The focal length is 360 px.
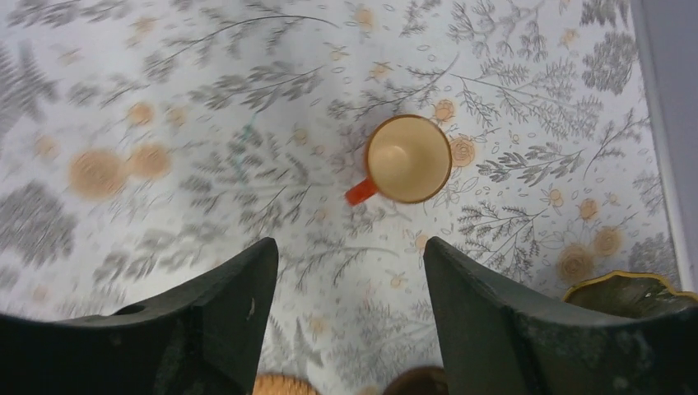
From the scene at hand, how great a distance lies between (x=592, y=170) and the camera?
0.341 metres

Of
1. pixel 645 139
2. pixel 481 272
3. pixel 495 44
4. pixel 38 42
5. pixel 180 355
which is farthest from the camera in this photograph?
pixel 645 139

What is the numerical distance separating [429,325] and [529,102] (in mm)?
226

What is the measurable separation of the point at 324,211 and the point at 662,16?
0.409m

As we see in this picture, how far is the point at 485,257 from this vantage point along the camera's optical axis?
32.7 cm

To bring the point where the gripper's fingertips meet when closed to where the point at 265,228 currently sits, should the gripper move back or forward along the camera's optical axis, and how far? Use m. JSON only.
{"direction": "forward", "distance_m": 0.146}

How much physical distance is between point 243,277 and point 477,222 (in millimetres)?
265

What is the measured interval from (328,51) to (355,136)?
0.246 ft

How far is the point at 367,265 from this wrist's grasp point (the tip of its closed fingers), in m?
0.166

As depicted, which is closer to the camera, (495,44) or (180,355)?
(180,355)

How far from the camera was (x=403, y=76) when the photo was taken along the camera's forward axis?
0.310 meters

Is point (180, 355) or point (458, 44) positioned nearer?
point (180, 355)

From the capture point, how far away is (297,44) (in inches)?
11.63

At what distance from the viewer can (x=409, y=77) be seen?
12.25 inches

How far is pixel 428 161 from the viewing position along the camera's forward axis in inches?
10.31

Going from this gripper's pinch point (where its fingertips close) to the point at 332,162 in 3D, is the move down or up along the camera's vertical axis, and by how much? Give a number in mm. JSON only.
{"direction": "up", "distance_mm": 51}

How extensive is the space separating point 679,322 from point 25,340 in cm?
7.1

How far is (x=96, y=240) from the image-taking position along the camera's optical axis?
27.6 centimetres

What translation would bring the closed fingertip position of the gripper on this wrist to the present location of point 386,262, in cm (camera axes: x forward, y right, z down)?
(16.3, 3.1, 3.5)

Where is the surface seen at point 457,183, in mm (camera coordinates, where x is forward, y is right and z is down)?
(321, 94, -16)

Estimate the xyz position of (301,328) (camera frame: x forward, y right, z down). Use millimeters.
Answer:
(303, -43, 108)

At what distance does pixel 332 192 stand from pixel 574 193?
233mm

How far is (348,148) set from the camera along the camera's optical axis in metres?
0.305

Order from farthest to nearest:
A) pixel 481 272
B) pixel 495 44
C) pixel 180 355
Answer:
pixel 495 44
pixel 481 272
pixel 180 355

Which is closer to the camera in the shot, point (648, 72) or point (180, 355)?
point (180, 355)

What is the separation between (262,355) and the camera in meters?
0.299

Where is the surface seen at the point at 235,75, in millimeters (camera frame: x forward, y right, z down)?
(289, -95, -103)
